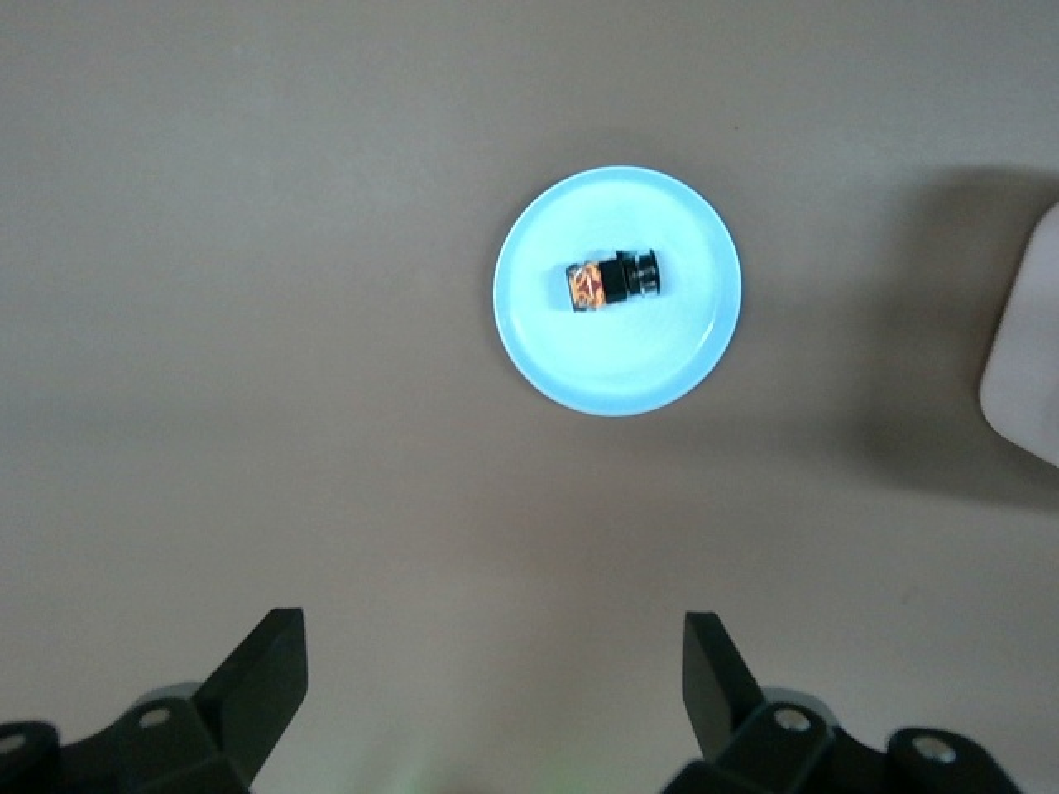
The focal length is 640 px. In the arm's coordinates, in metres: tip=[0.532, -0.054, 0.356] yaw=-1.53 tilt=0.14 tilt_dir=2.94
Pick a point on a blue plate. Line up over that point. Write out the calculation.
Blue plate: at (631, 356)
Where the gripper would land: (535, 385)
Offset right in the picture ≈ 0.075 m
Offset up in the picture ≈ 0.019 m
Picture right, in the arm's axes = (cos(yaw), sin(yaw)) = (cos(-1.53), sin(-1.53)) = (0.041, -0.999)
Picture up, in the arm's axes = (-sin(yaw), cos(yaw)) = (0.999, 0.041)
Move = offset right × picture right + offset up × picture up = 0.075 × (0.041, -0.999) + 0.019 × (0.999, 0.041) = (0.022, -0.074) m
Goal = tip + move = (0.532, -0.054) + (0.022, -0.074) = (0.554, -0.128) m
Distance to move = √(0.022² + (-0.074)²) = 0.077 m
Lined up to begin with (within 0.02 m)? 0.077 ≥ 0.02, so no
